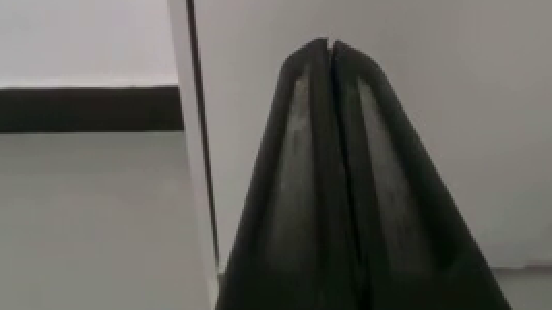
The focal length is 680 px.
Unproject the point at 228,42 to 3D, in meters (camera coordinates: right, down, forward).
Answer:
(-0.023, -0.053, 0.315)

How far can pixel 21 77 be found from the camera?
67.5cm

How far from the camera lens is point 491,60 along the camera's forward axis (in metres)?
0.33

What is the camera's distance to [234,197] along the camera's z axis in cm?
40.8

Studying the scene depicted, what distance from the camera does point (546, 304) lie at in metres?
0.61

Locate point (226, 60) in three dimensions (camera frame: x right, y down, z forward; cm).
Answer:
(-2.4, -4.6, 32.3)

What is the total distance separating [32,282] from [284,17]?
0.44 metres

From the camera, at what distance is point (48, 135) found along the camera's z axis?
0.73 meters

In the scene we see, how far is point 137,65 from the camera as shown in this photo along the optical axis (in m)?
0.67

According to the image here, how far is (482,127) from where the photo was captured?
1.215 ft

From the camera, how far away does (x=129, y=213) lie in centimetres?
67.6

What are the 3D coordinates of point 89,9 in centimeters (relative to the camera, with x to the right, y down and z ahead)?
(-17.3, -13.5, 61.6)

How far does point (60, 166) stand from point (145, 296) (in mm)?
177

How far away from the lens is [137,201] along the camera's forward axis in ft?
2.25
